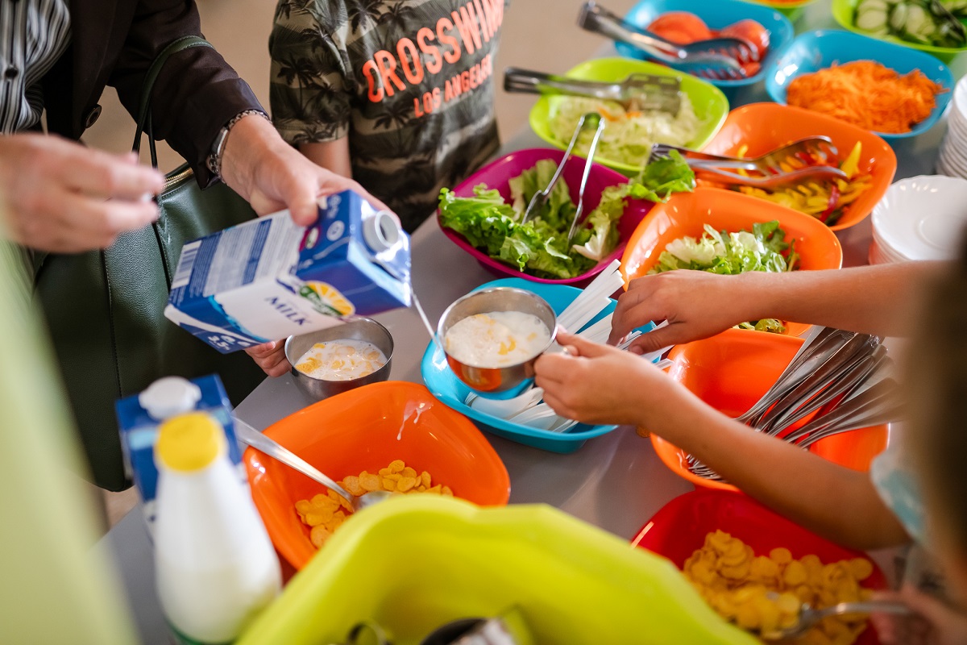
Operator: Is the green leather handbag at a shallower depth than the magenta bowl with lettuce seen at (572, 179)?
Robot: Yes
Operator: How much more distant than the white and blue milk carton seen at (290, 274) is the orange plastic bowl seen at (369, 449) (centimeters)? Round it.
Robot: 15
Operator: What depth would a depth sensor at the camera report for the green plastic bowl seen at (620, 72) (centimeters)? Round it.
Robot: 141
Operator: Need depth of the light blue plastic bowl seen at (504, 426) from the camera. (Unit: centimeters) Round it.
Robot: 88
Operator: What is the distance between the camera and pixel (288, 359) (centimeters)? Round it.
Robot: 95
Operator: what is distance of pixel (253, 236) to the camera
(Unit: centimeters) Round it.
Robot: 79
